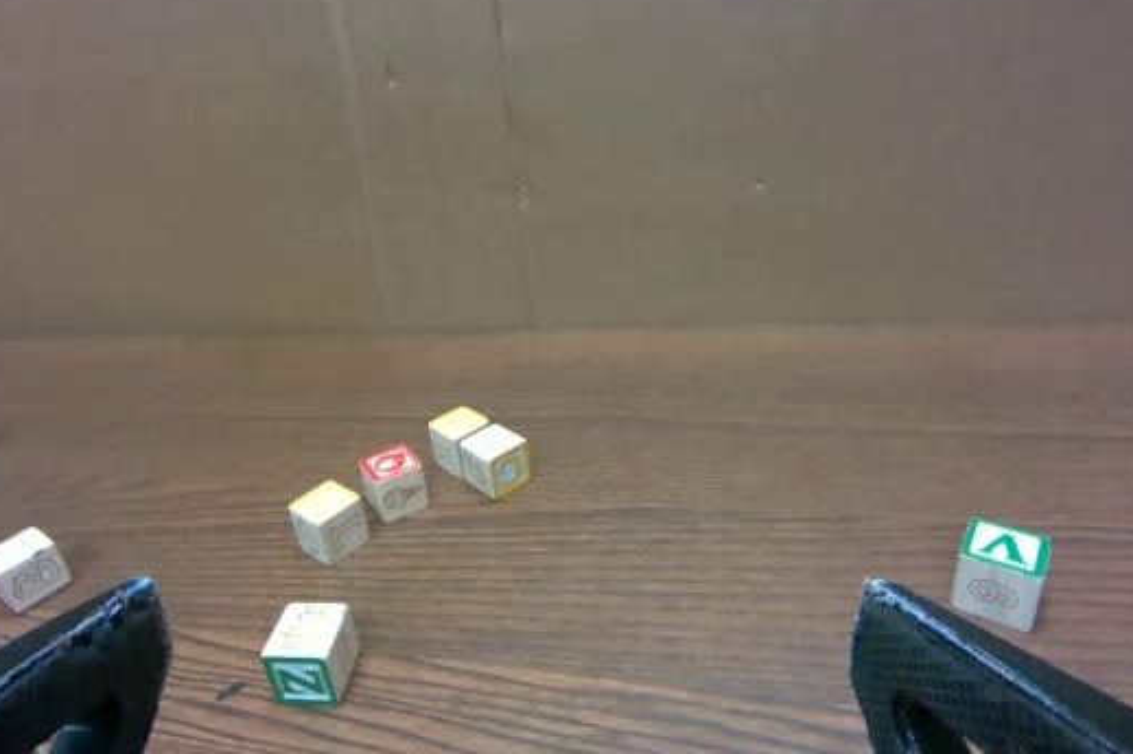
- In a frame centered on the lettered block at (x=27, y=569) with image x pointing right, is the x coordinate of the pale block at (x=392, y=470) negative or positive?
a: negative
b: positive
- b
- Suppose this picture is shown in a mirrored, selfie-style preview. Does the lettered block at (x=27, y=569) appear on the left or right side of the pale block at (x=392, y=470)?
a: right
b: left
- a
